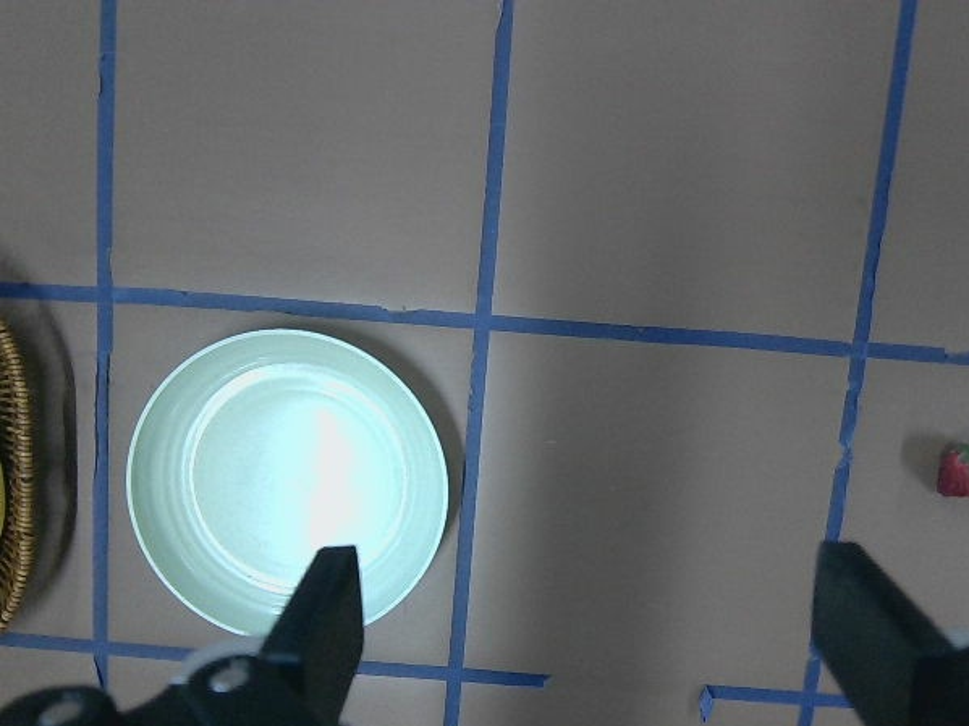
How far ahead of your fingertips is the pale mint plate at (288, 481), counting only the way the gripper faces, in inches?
12.1in
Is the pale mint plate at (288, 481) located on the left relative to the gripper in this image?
Yes
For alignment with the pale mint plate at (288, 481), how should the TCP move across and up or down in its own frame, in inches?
Left 6.8in, down 3.5in
